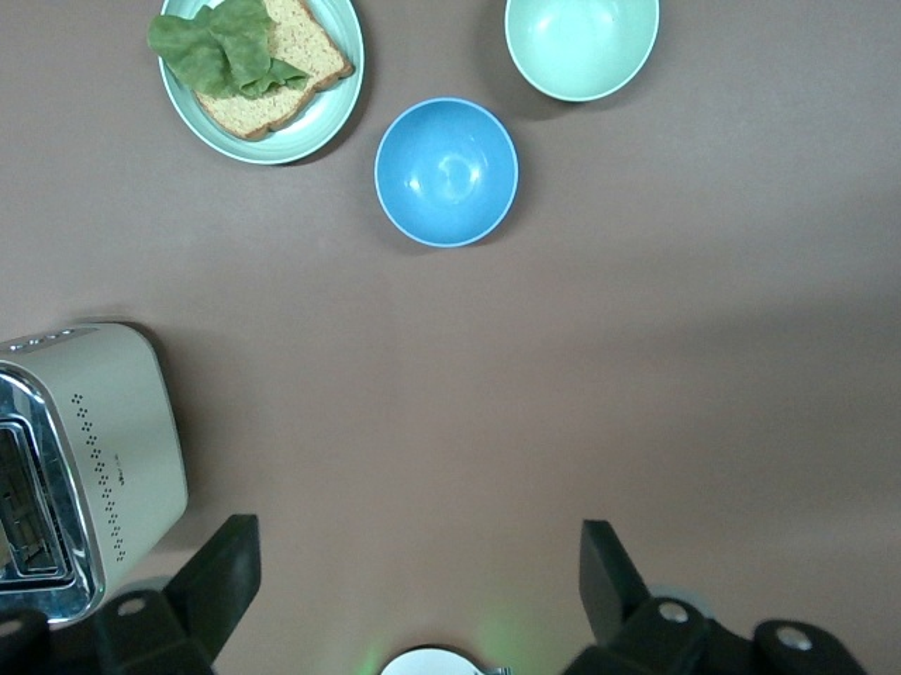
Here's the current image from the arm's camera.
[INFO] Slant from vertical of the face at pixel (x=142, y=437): 0°
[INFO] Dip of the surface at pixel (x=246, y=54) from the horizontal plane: 12°
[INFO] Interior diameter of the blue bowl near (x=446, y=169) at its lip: 12.4 cm
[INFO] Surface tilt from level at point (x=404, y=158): 45°
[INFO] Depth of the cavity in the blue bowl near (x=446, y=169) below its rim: 4.1 cm
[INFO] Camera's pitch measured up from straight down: 13°
